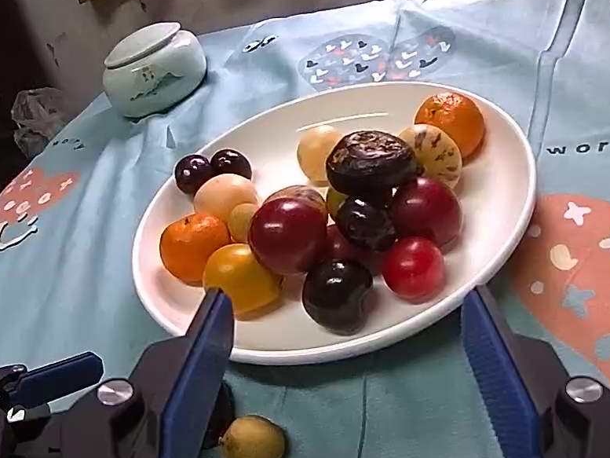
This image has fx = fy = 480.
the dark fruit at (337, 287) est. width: 3.0 cm
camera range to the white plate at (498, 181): 28.3 cm
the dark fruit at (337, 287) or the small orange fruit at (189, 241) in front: The dark fruit
